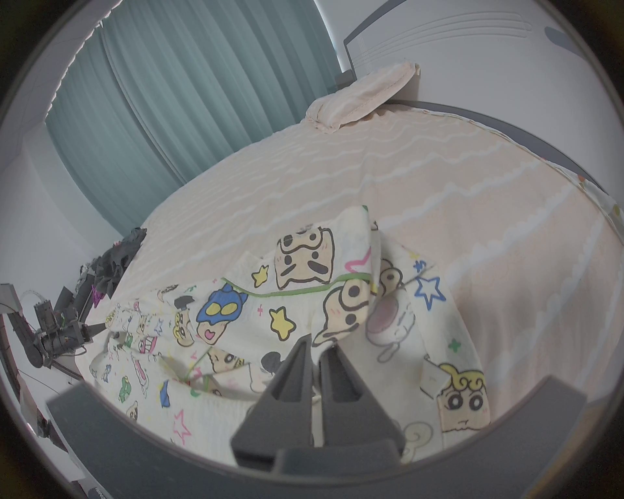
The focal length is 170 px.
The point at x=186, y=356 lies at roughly 117 mm from the camera.
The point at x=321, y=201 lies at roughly 218 mm from the camera.
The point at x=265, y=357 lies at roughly 90 mm from the camera.
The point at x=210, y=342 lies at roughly 103 mm from the camera.
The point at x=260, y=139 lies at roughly 1266 mm from the camera.
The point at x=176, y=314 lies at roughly 130 mm from the camera.
